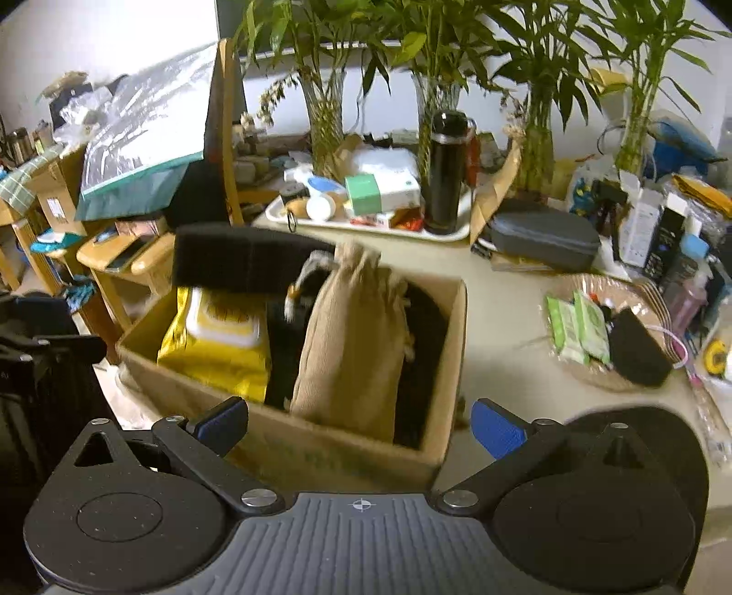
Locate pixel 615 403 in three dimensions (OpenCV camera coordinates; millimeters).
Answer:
(336, 112, 354)

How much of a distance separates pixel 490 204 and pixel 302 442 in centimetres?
55.2

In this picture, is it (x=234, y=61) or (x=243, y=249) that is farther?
(x=234, y=61)

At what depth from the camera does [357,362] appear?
8.53 inches

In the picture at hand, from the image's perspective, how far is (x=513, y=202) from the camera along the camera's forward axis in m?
0.589

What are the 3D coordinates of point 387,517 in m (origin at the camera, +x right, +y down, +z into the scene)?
(0.004, 0.034, 0.052)

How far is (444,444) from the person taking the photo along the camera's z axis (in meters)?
0.177

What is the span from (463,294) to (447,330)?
4.3 centimetres

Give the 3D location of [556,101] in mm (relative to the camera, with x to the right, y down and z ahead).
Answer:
(466, -519, 603)

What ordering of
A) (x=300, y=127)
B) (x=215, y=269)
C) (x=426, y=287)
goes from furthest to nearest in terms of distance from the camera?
1. (x=300, y=127)
2. (x=426, y=287)
3. (x=215, y=269)

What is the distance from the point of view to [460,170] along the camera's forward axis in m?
0.557

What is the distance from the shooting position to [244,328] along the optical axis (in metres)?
0.253

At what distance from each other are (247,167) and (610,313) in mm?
1132

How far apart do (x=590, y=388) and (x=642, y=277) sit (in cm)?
35.3

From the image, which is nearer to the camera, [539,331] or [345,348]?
[345,348]

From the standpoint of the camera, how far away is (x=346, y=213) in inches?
27.35

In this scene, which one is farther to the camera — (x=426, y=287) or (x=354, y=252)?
(x=426, y=287)

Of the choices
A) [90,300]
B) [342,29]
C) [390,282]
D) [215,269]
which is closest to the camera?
[215,269]

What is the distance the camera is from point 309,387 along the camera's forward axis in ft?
0.646

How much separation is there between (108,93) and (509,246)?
4.397 feet

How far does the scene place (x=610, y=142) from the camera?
0.839m

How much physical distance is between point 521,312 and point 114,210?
98.6cm

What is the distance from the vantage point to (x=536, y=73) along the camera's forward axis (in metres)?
0.487
